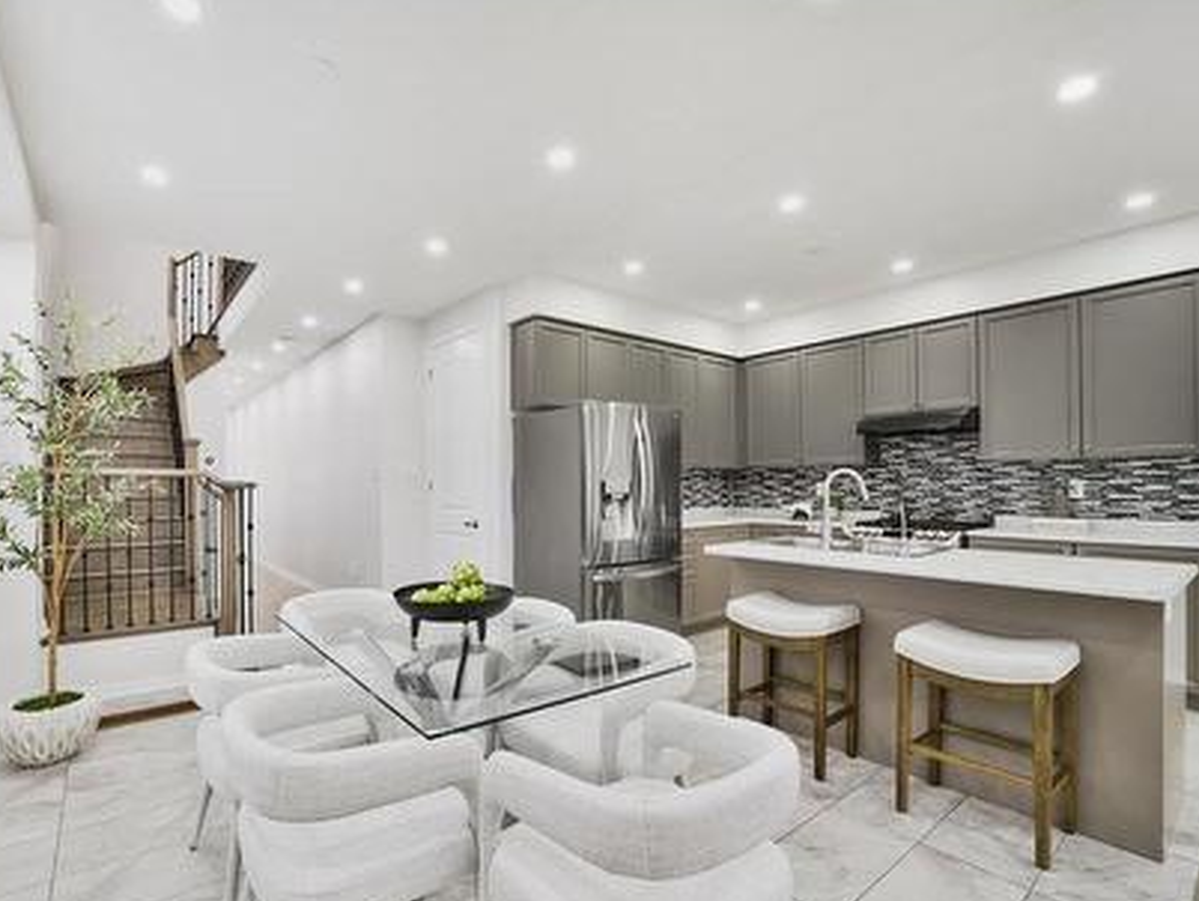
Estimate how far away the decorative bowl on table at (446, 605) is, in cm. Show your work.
Endpoints: (393, 598), (512, 600)
True size ≈ 35.9 cm
Apparent size = √((512 − 393)² + (600 − 598)²) = 119 px
Focal length ≈ 620 px
Depth = focal length × true size ÷ apparent size = 620 × 35.9 ÷ 119 = 187.0 cm
